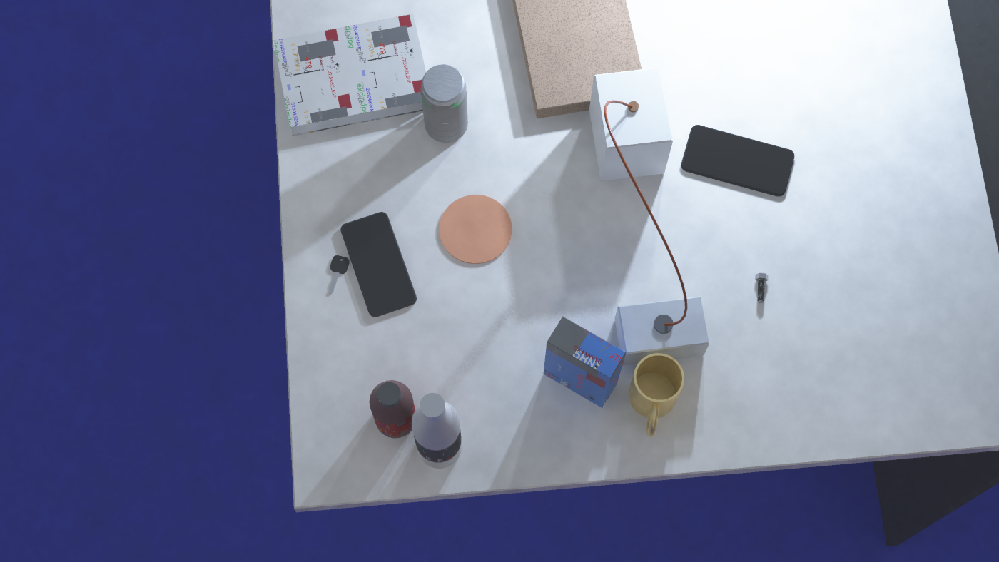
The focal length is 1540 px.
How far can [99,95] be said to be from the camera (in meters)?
3.142

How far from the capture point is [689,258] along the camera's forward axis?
213.4 centimetres

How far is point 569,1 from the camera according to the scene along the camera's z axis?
2224 mm

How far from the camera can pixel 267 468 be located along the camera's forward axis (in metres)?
2.898

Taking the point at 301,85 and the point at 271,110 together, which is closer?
the point at 301,85

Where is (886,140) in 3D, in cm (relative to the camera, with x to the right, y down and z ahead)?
(55.2, -20.1, 219.0)

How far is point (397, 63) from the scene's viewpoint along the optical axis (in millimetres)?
2194

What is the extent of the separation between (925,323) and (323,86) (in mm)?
902

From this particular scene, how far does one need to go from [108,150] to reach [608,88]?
1.383 meters

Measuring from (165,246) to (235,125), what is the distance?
28.9 cm

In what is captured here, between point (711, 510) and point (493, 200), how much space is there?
98.6cm

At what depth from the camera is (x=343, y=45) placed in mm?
2203

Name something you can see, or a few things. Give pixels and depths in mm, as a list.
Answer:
- mug (656, 388): 2071 mm
- coaster (475, 229): 2143 mm

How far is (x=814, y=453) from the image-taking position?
204.7cm

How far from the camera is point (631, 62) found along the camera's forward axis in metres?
2.194

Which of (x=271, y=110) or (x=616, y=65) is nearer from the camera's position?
(x=616, y=65)

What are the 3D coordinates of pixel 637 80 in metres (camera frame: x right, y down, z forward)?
(0.188, -0.273, 2.091)

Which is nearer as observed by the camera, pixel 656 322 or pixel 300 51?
pixel 656 322
